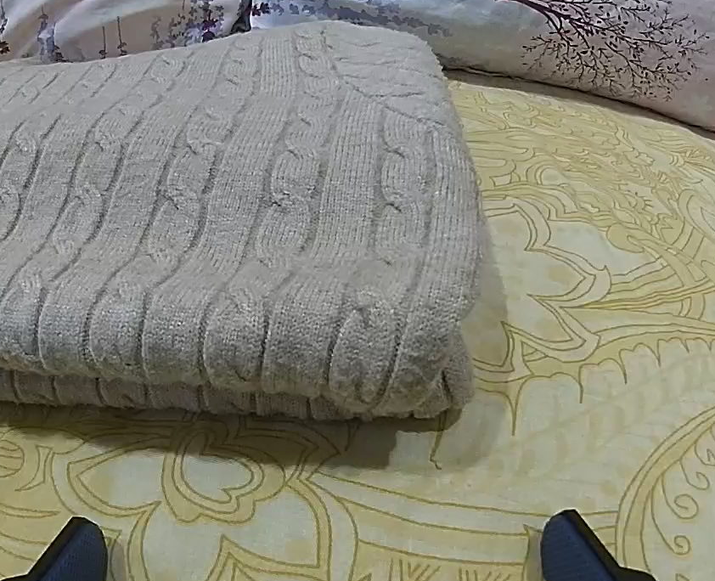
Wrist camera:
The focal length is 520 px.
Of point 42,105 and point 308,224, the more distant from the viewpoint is point 42,105.
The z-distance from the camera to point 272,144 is 0.137m.
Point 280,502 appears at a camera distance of 0.109m.
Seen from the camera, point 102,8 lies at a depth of 0.274m.
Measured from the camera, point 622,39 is 0.262m away.
